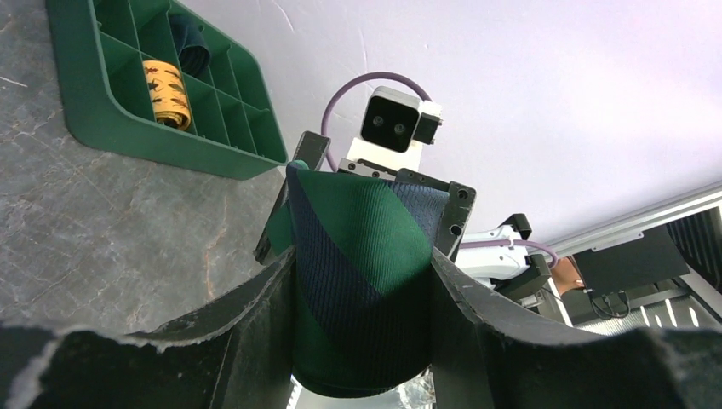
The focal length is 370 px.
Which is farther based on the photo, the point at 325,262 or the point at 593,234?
the point at 593,234

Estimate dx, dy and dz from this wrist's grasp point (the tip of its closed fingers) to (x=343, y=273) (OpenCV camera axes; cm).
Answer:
(-0.5, 0.1, -4.2)

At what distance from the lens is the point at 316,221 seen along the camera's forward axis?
0.362 feet

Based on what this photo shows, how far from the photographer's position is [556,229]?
77.5 cm

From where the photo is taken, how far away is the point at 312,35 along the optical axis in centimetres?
67.7

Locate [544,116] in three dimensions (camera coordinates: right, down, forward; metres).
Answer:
(0.328, -0.165, 0.678)

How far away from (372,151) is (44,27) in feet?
1.375

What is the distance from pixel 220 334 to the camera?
63mm

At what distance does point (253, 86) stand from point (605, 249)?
880 mm

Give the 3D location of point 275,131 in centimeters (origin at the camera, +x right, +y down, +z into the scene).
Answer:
(-16.0, -12.9, 64.3)

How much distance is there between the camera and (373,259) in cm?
10.7

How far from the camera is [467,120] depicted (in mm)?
703

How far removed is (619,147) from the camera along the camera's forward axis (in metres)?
0.682

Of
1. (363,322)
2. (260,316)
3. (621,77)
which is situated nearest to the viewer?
(260,316)

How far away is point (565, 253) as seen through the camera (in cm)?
78.6

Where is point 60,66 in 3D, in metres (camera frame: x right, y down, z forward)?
(-0.339, -0.155, 0.404)

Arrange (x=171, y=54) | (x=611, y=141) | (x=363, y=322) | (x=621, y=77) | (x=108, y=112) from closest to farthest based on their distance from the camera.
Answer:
(x=363, y=322)
(x=108, y=112)
(x=171, y=54)
(x=621, y=77)
(x=611, y=141)

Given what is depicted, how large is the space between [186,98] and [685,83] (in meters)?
0.792

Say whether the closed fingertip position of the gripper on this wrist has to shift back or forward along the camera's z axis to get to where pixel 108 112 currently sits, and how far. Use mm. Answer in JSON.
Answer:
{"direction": "forward", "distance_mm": 215}

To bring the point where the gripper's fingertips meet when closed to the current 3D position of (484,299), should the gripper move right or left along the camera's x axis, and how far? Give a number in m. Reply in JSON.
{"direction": "right", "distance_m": 0.031}

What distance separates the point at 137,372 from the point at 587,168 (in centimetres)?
81.0

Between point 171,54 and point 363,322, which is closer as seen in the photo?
point 363,322

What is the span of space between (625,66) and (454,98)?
288 millimetres

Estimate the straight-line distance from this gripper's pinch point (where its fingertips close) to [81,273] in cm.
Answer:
34.1

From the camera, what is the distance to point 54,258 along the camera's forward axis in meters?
0.334

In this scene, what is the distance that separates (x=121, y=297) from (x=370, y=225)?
378mm

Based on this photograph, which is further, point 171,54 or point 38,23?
point 171,54
